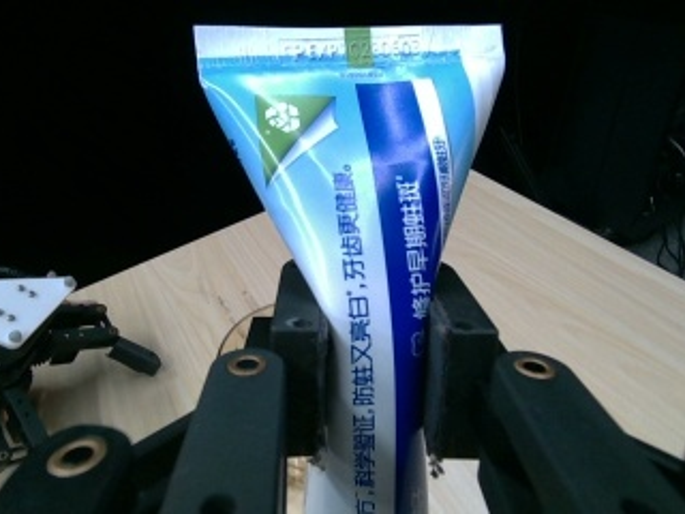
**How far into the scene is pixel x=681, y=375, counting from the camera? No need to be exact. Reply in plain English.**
Somewhere near 335 millimeters.

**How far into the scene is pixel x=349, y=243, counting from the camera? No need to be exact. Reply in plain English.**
Somewhere near 81 millimeters.

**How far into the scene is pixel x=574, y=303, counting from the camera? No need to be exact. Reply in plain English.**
Somewhere near 396 millimeters.

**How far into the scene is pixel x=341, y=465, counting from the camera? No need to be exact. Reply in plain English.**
Somewhere near 86 millimeters.

